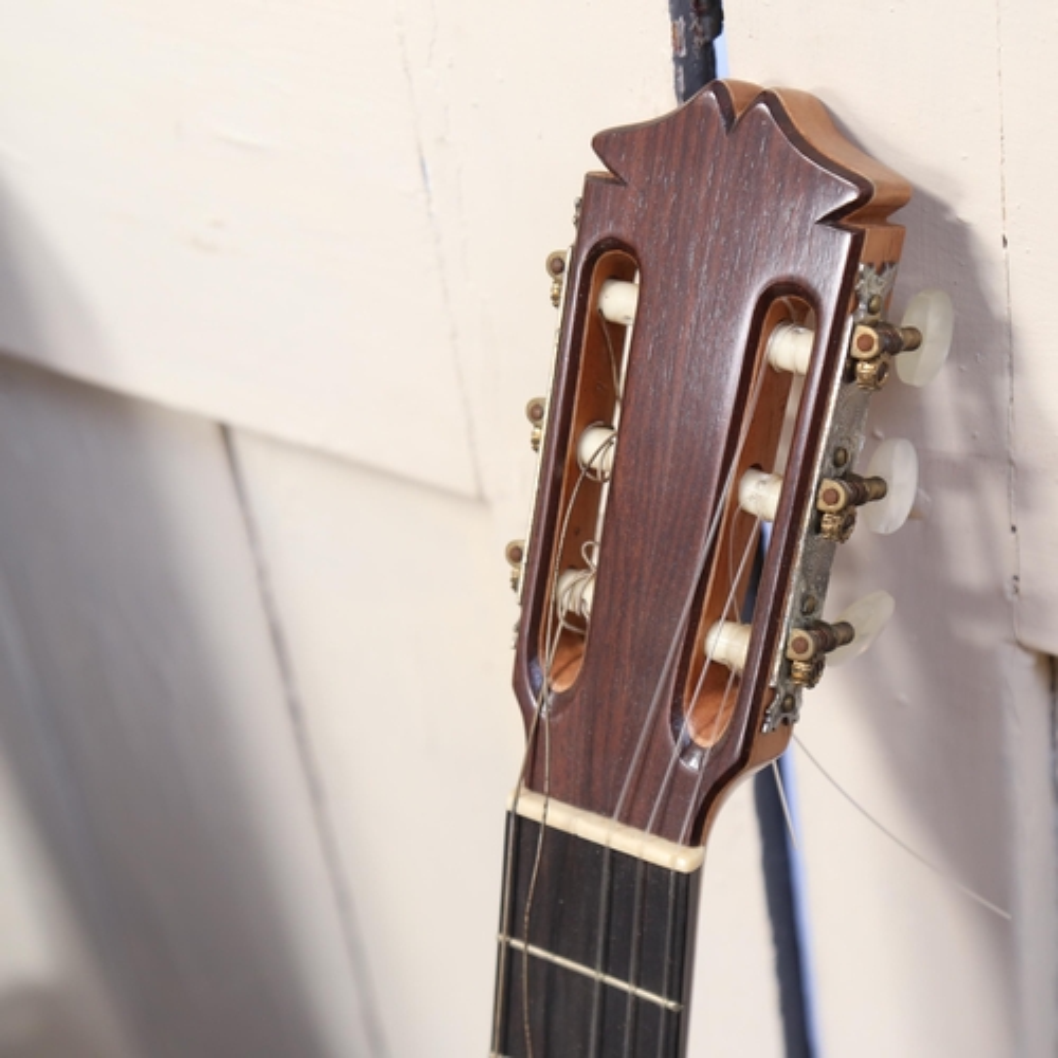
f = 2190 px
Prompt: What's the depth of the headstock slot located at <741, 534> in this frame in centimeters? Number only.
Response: 53.0

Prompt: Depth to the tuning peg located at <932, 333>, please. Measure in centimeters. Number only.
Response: 49.9

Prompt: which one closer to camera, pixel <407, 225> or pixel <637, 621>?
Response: pixel <637, 621>

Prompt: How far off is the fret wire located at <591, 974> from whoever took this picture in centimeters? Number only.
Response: 57.3

